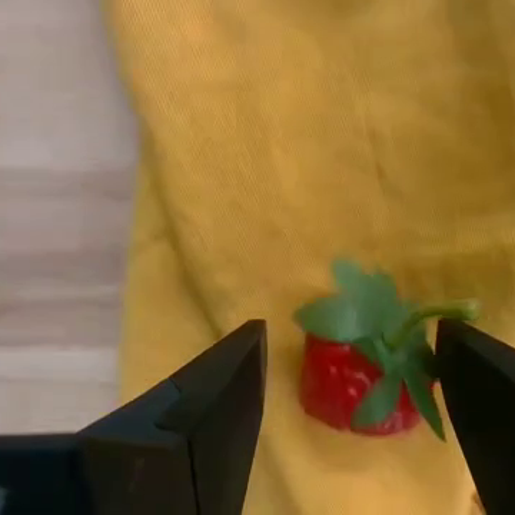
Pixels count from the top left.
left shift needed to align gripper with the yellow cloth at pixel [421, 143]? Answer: no
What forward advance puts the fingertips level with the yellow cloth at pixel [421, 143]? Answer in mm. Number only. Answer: 11
